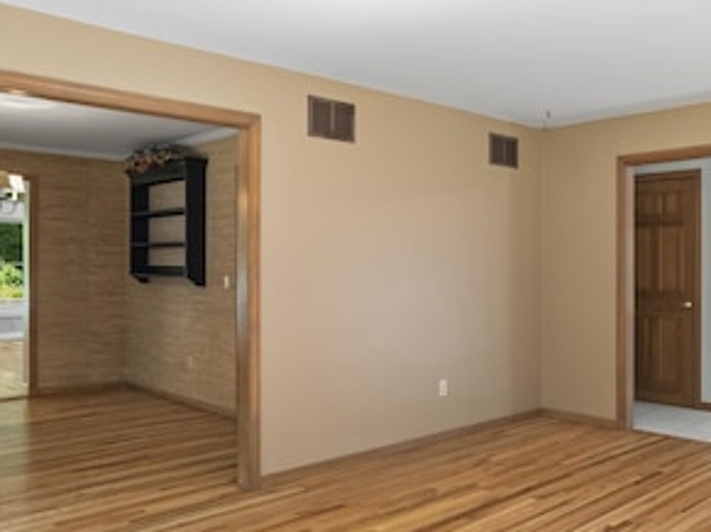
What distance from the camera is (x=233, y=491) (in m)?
4.42

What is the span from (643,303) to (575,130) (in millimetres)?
1933

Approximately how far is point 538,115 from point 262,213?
2.48m

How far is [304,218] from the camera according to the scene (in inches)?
186

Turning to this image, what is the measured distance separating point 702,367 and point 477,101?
10.5 ft

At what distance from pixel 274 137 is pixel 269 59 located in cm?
46

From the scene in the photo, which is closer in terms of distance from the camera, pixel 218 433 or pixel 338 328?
pixel 338 328

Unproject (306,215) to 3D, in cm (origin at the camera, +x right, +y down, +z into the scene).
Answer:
(-27, -32, 473)

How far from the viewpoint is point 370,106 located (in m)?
5.04

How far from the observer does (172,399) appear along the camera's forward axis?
7.58m

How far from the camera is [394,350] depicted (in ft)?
16.9

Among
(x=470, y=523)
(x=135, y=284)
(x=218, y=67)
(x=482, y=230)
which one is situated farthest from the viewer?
(x=135, y=284)

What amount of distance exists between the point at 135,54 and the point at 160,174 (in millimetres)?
3445

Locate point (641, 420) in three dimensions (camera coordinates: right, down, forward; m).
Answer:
(2.46, 1.34, 5.79)

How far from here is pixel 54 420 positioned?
6.75m

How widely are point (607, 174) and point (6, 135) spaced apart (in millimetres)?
5574

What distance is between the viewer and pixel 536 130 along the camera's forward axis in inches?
239

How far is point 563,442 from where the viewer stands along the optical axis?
5.10m

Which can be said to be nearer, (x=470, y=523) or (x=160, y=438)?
(x=470, y=523)

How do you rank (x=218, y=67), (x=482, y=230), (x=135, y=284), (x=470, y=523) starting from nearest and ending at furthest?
(x=470, y=523) < (x=218, y=67) < (x=482, y=230) < (x=135, y=284)

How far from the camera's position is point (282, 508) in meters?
4.03

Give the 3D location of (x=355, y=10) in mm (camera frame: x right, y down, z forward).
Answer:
(26, -1237, 3552)

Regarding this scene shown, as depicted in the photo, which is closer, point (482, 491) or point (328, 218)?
point (482, 491)
